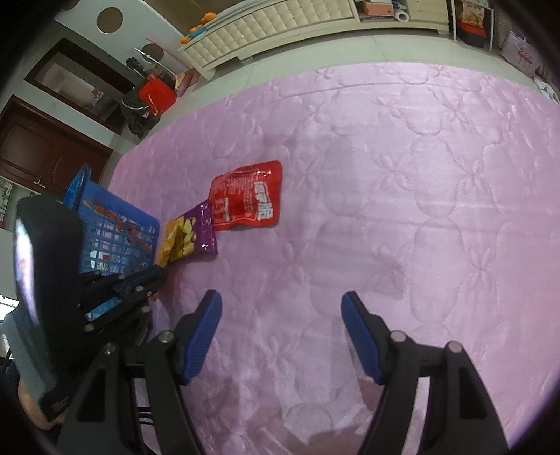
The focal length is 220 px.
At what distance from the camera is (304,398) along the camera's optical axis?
141mm

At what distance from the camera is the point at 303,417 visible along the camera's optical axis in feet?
0.445

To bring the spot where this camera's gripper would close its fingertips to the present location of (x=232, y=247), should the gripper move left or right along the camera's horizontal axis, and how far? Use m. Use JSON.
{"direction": "left", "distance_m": 0.048}

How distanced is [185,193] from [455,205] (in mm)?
300

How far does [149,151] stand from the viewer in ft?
1.182

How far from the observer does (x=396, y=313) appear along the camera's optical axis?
13.1 centimetres

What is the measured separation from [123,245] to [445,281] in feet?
1.056

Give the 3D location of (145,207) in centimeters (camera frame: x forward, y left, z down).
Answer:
(30.6, 22.7, -5.3)

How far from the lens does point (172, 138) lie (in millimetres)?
327

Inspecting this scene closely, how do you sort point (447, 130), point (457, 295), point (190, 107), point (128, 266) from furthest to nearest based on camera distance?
point (190, 107)
point (128, 266)
point (447, 130)
point (457, 295)

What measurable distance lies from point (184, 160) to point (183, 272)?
17.0cm

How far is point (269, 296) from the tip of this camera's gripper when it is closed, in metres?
0.051

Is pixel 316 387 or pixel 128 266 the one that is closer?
pixel 316 387

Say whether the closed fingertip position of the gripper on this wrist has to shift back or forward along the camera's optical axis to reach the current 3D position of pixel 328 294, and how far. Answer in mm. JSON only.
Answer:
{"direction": "forward", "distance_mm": 28}

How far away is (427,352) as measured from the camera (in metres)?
0.065

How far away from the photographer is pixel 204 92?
3.872 ft

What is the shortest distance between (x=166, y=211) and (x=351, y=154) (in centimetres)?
25.1

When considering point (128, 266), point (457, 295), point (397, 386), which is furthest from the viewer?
point (128, 266)

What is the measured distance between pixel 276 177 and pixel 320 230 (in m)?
0.069

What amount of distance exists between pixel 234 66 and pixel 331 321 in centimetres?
163.1

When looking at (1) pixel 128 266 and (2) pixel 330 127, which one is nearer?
(2) pixel 330 127

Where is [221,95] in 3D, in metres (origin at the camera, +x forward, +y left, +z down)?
(1.067, 0.366, -0.883)

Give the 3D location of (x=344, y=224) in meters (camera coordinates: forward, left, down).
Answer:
(0.164, -0.051, -0.011)

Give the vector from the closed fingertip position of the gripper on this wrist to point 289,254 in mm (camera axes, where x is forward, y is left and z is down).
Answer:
(49, -7, -23)

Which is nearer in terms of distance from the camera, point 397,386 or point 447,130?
point 397,386

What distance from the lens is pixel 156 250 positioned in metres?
0.258

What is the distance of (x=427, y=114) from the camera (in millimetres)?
147
